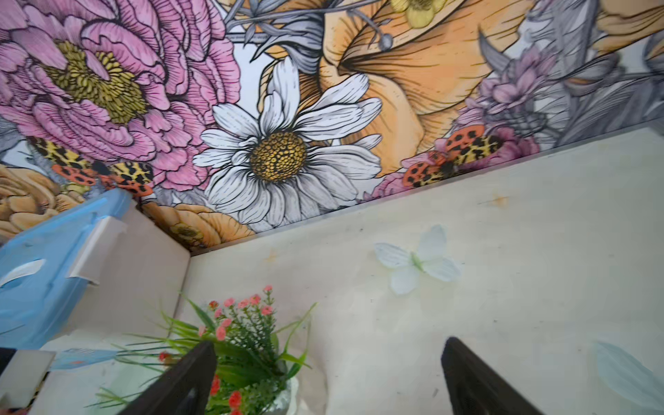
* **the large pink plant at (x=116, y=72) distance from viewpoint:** 26.8 centimetres
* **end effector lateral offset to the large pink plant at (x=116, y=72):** 24.4 centimetres left
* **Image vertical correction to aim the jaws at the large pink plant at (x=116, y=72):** Up
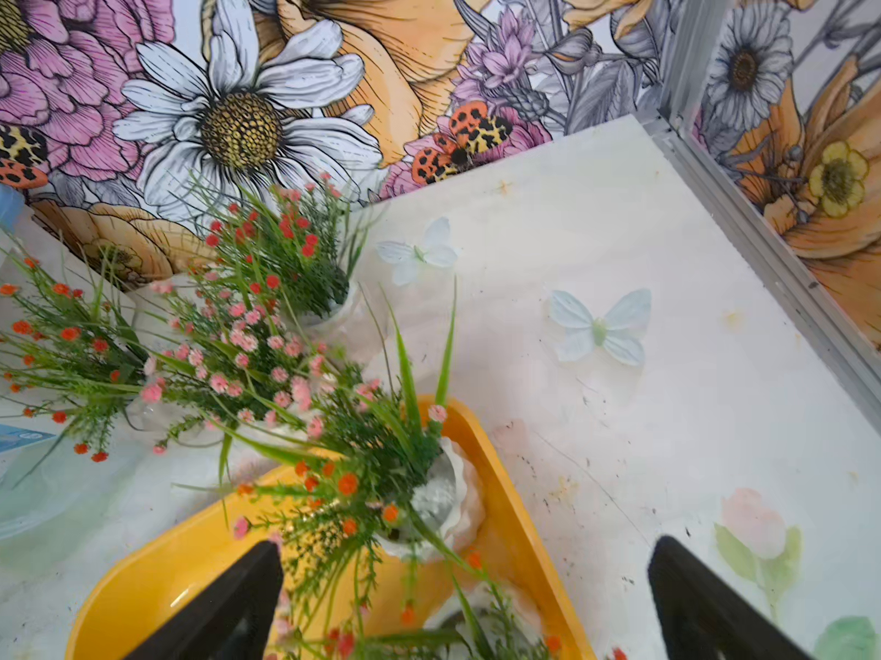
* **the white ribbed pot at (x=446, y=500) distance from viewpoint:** 26.2 centimetres
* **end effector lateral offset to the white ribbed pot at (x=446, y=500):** 1.2 centimetres left
